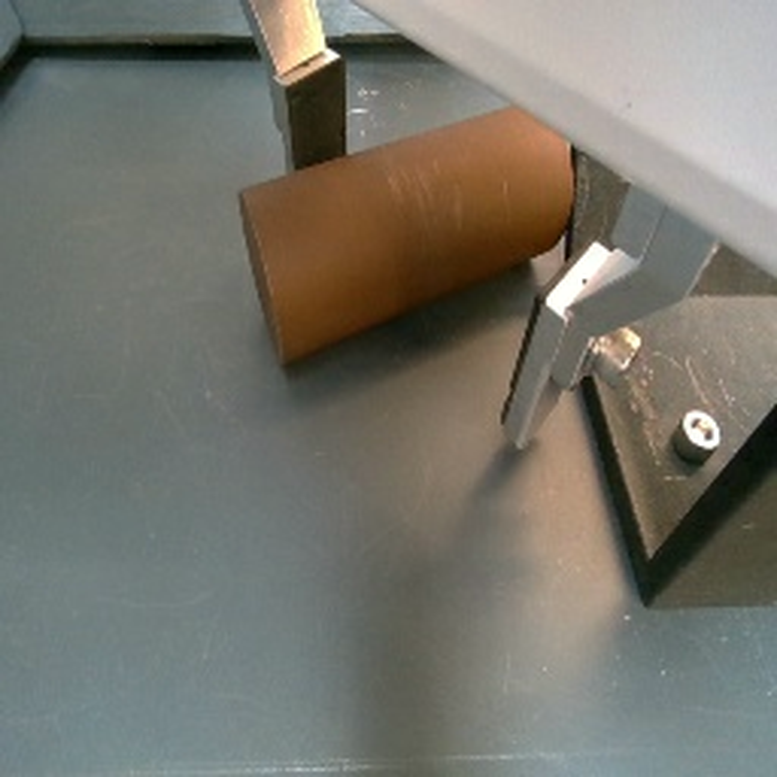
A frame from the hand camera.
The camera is 11.6 centimeters above the table.
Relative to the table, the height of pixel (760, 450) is 4.9 centimeters.
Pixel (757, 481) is 4.5 centimeters above the table.
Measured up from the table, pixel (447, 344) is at 0.0 centimeters.
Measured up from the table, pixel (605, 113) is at 8.5 centimeters.
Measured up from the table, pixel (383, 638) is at 0.0 centimeters.
